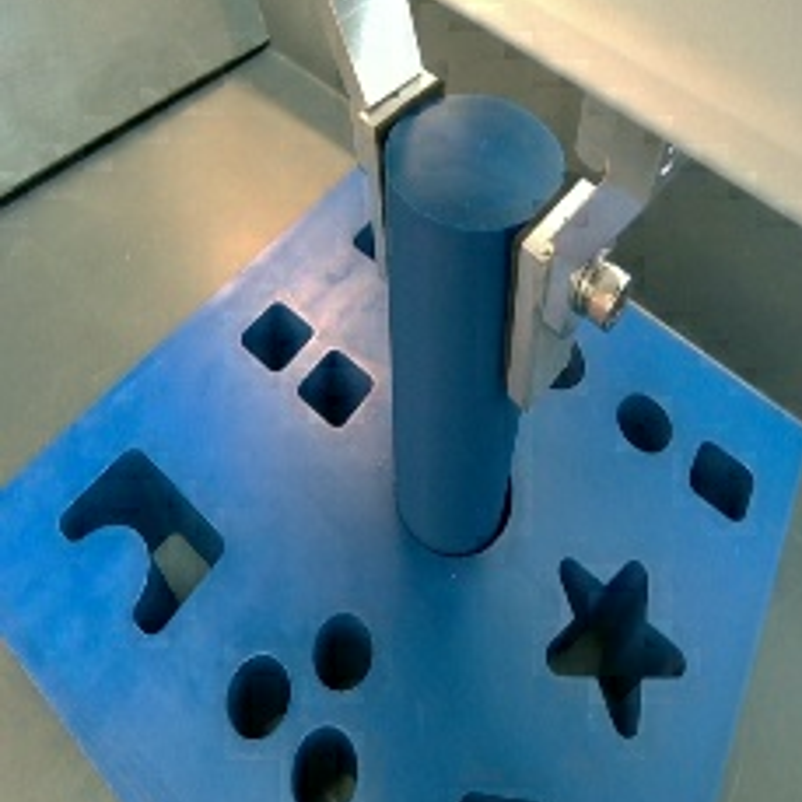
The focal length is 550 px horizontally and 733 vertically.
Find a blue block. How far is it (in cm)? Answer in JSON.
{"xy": [358, 747], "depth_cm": 15.7}
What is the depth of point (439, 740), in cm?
16.0
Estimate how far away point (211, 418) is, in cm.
20.3
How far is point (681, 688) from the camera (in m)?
0.17
